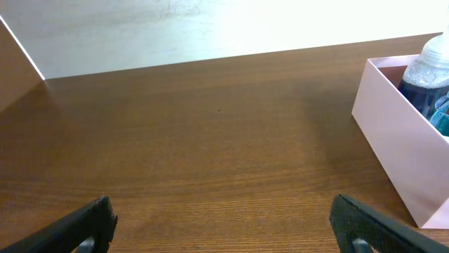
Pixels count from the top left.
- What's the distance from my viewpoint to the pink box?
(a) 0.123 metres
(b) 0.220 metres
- (b)
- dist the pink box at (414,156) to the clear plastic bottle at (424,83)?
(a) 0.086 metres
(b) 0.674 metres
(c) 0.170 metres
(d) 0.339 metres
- (a)
